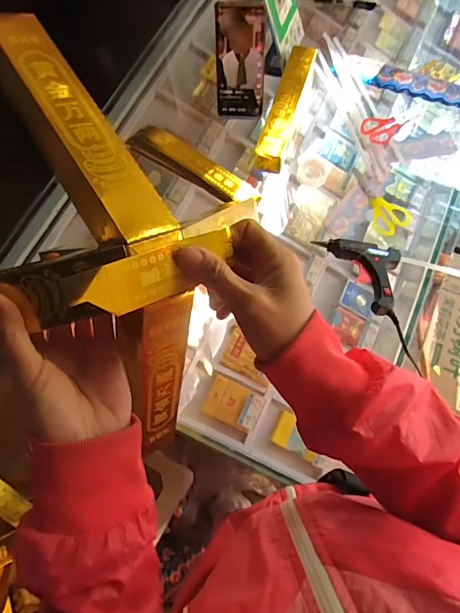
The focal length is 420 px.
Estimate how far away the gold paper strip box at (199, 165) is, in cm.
68.0
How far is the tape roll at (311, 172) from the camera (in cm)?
67.1
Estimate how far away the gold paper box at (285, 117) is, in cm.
68.8
